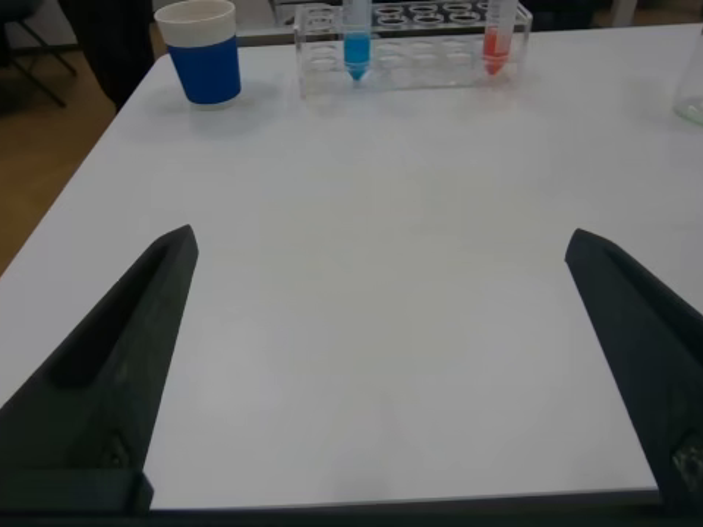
Of the pair the spot at pixel (700, 262) and the spot at pixel (355, 98), the one farther out is the spot at pixel (355, 98).
The estimated distance from the spot at pixel (355, 98) to the spot at pixel (700, 262) is 0.34 m.
The spot at pixel (426, 113) has a depth from the camera of 0.48 m.
A string stretched from the spot at pixel (435, 166) to the spot at pixel (358, 60) would measure 0.17 m.
